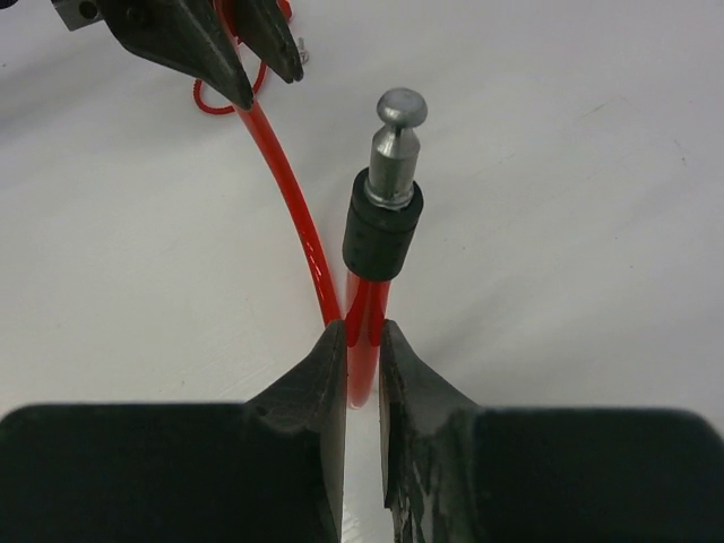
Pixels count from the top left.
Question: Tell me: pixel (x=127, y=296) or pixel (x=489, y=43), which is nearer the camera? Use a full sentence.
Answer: In this photo, of pixel (x=127, y=296) and pixel (x=489, y=43), the one closer to the camera is pixel (x=127, y=296).

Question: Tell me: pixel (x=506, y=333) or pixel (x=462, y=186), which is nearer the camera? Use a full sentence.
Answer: In this photo, of pixel (x=506, y=333) and pixel (x=462, y=186), the one closer to the camera is pixel (x=506, y=333).

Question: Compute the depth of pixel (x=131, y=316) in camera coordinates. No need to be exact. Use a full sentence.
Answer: Pixel (x=131, y=316) sits 12 inches from the camera.

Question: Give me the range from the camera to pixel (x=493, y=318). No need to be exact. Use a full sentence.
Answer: Pixel (x=493, y=318) lies at roughly 11 inches from the camera.

